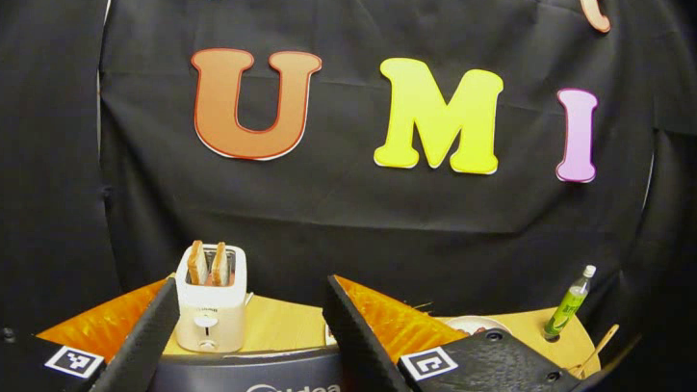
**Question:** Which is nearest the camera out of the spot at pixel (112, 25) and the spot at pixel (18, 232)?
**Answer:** The spot at pixel (18, 232).

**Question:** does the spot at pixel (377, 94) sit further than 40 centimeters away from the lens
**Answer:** Yes.

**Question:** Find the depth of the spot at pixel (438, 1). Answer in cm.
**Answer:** About 62.7 centimeters.

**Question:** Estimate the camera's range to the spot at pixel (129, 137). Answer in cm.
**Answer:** About 60.6 centimeters.

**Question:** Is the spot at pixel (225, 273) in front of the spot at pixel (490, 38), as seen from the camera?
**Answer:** Yes.

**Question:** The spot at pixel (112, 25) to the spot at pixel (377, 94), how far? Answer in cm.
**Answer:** About 75.3 centimeters.

